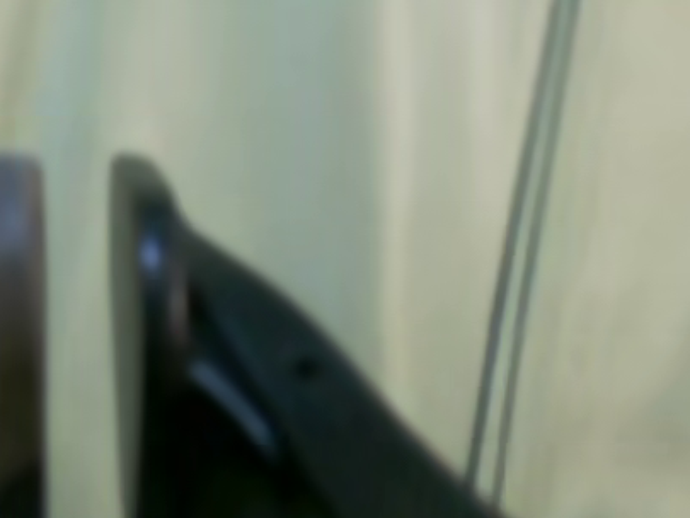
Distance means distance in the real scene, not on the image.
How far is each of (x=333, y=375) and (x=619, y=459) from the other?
0.589ft

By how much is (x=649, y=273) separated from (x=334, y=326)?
83mm

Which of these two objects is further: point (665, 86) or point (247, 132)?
point (665, 86)

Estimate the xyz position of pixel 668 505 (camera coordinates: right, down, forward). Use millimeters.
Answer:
(73, 59, 251)

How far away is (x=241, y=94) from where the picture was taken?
226mm

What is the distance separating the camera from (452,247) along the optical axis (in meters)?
0.240

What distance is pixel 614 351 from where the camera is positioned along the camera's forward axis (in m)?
0.253

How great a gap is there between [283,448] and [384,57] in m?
0.179

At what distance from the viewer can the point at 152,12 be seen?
0.221 meters

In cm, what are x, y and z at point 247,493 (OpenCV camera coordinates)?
(-0.8, 2.0, 8.1)

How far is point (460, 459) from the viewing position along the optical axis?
230mm

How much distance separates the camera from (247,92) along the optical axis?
0.227 meters

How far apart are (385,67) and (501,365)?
0.077m

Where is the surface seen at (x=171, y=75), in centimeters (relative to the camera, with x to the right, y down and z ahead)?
(-4.1, -4.3, 22.0)

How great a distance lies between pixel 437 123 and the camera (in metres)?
0.245

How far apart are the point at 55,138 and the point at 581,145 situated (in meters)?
0.132

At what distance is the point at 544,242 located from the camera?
250 mm

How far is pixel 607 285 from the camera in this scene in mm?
255

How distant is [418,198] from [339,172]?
2.0 centimetres
